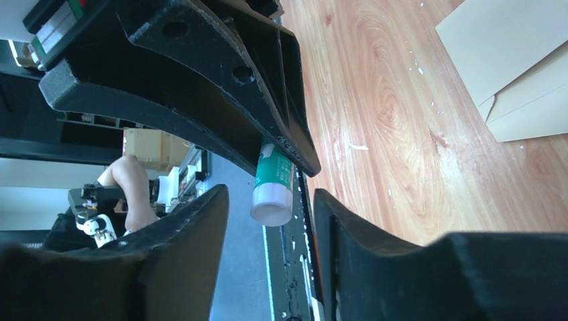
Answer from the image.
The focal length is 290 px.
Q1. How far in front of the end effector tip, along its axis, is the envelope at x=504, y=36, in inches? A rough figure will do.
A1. The envelope at x=504, y=36 is 5 in ahead.

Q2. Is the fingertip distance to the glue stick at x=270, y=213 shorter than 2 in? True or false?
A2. true

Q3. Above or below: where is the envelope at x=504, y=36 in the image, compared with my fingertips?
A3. In the image, the envelope at x=504, y=36 is above the fingertips.

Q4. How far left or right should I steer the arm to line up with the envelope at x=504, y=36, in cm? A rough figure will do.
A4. That's 18 cm to the right.

